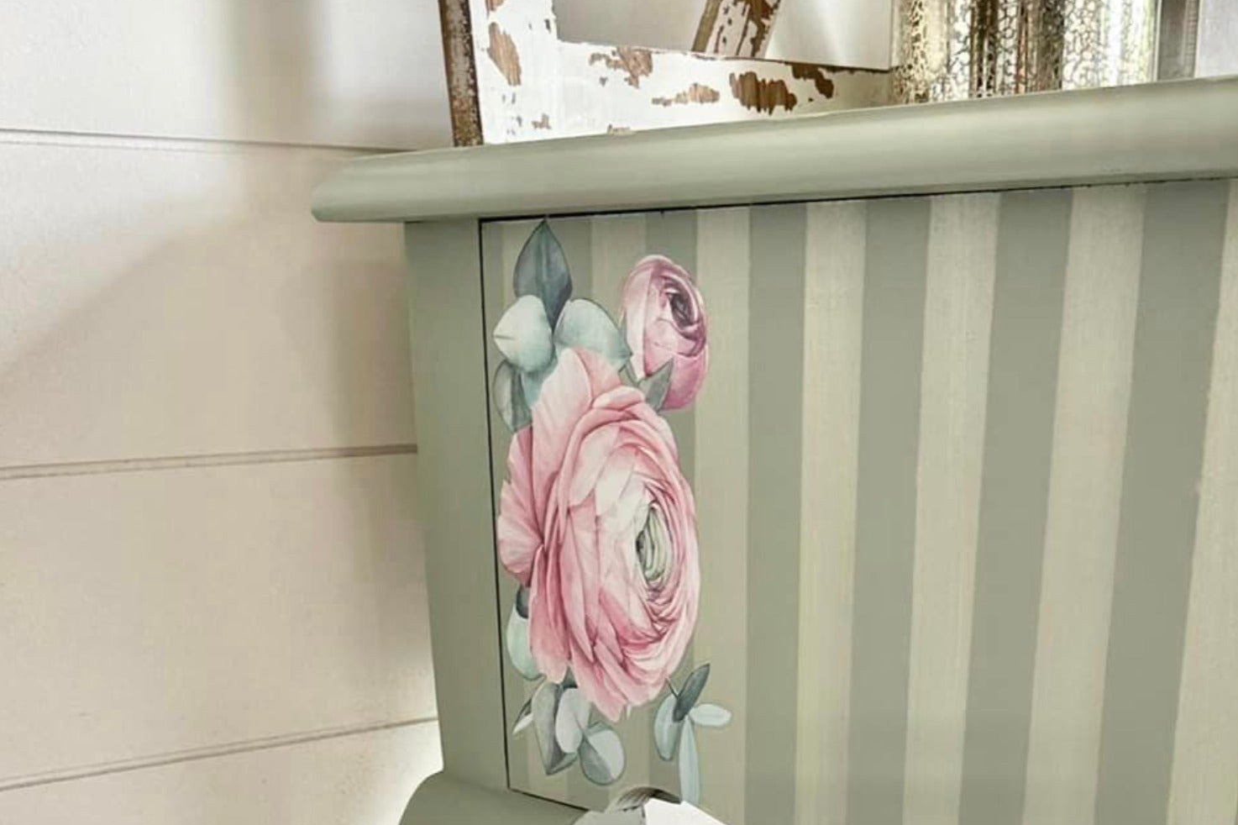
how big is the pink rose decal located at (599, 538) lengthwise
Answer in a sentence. That's around 148 mm.
